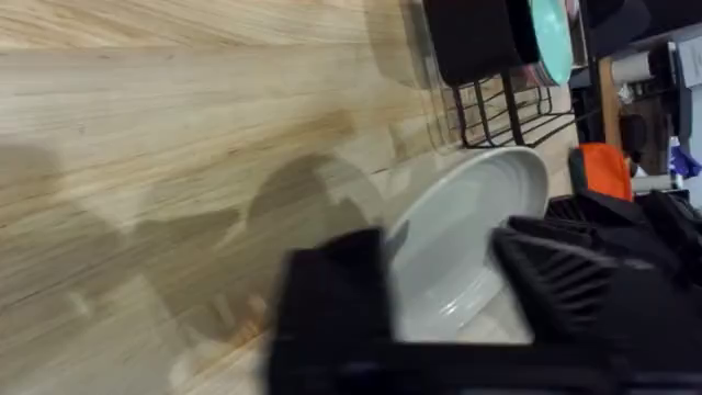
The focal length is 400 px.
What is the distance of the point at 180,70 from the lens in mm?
290

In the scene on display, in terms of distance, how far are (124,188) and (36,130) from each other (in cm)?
5.6

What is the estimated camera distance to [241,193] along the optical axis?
0.319 meters

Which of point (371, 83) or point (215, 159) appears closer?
point (215, 159)

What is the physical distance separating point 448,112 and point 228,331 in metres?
0.401

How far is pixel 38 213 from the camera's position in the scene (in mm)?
227

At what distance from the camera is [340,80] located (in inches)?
15.95

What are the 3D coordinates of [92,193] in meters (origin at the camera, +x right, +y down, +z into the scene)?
(-0.157, -0.005, 0.246)

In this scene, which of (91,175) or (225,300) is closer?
(91,175)

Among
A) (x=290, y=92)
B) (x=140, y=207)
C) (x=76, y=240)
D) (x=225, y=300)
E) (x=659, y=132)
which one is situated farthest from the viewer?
(x=659, y=132)

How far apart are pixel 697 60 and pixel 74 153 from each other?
7.173ft

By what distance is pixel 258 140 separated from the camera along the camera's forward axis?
1.091 ft

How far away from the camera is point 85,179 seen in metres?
0.244

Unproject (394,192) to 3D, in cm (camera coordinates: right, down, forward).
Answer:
(5.3, -1.0, 45.4)

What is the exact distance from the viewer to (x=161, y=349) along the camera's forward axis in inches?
10.56

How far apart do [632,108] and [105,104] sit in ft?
7.407

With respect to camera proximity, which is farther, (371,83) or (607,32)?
(607,32)

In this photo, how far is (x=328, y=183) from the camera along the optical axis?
384 millimetres

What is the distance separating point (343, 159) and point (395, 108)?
0.362 ft

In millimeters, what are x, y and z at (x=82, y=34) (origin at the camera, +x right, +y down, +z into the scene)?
(-165, -104, 248)

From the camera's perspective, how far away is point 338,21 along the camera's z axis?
0.408 m

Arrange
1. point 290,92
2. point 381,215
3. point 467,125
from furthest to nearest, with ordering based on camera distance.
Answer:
point 467,125
point 381,215
point 290,92

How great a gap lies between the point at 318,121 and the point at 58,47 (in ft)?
0.667
